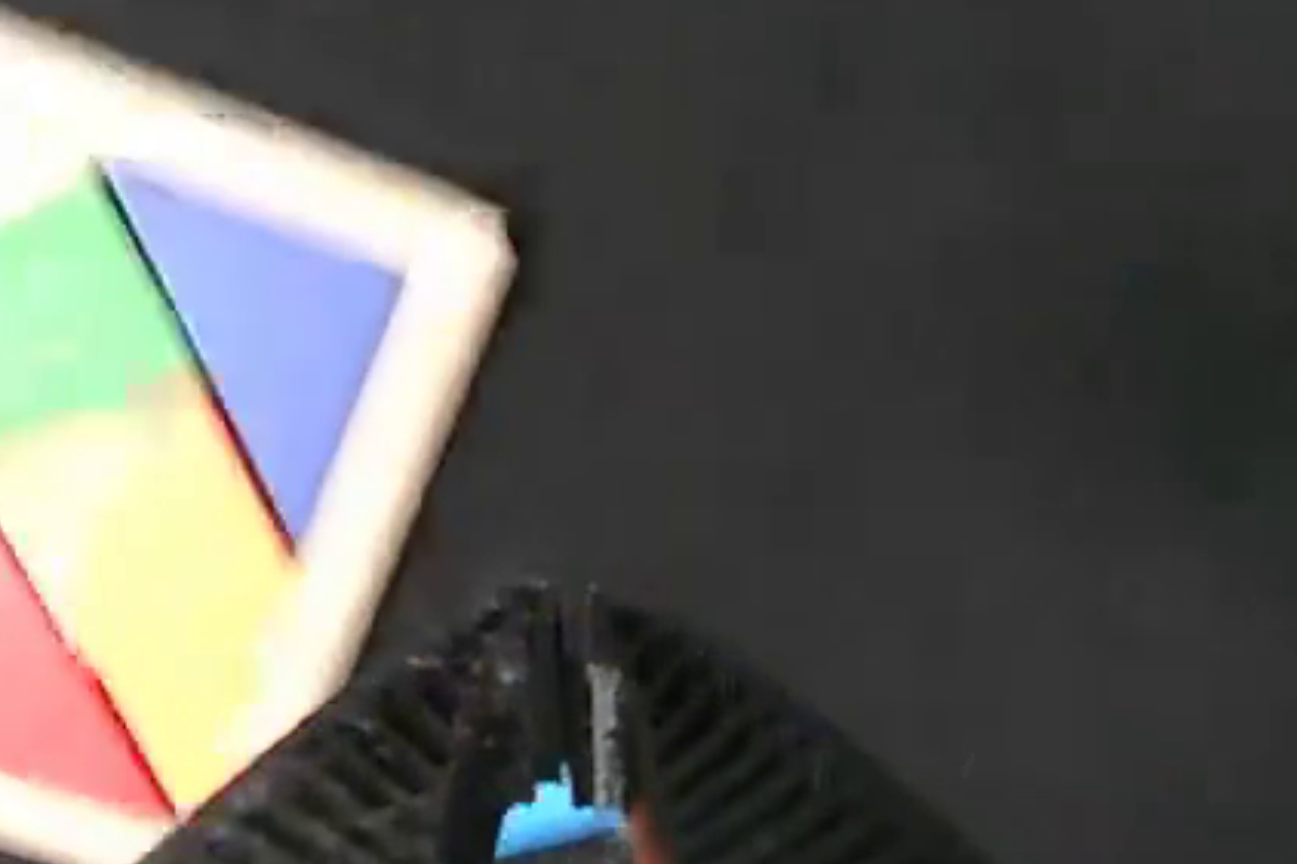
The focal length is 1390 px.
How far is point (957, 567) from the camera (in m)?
0.22
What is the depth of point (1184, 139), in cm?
20.7
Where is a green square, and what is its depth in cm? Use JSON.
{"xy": [41, 321], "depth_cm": 20.3}
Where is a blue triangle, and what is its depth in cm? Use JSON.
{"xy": [287, 318], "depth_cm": 20.3}
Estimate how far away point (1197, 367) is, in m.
0.22
